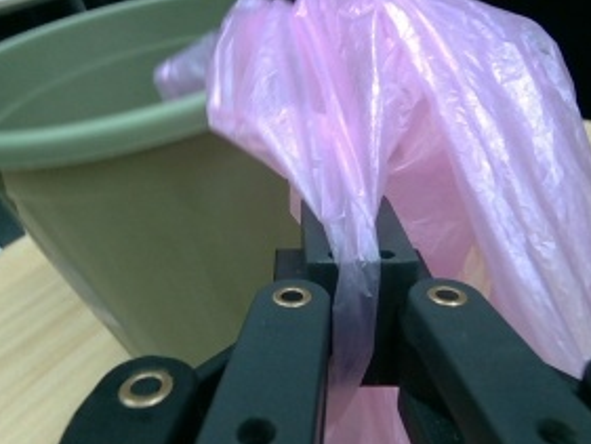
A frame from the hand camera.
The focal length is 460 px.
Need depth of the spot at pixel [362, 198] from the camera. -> about 0.102 m
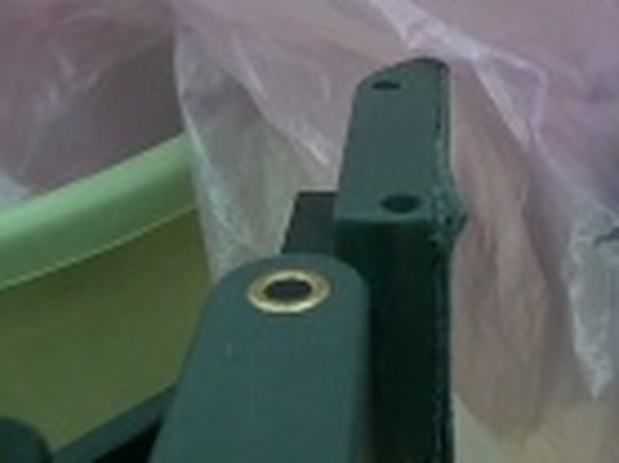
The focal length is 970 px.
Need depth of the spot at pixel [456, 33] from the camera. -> about 0.098 m
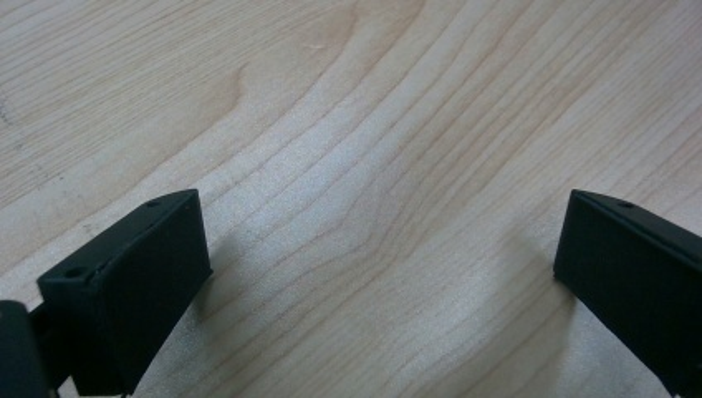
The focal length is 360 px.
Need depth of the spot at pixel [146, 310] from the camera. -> about 0.065 m
